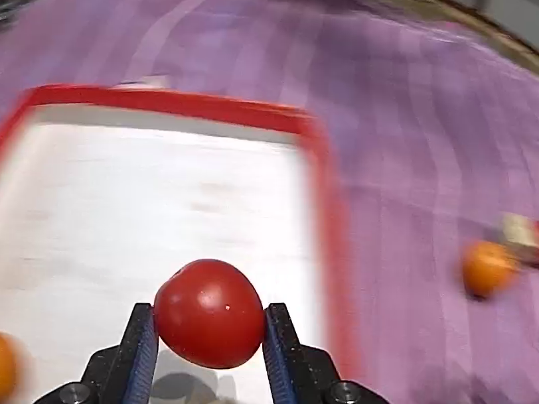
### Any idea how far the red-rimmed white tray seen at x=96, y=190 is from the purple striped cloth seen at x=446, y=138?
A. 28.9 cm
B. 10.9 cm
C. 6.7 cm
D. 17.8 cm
A

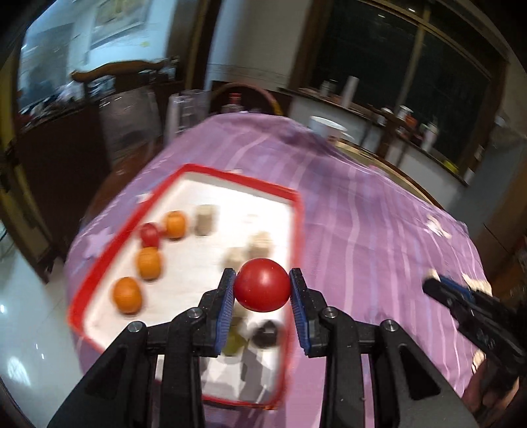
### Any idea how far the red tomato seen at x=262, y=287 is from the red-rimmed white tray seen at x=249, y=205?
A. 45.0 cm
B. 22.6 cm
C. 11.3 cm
B

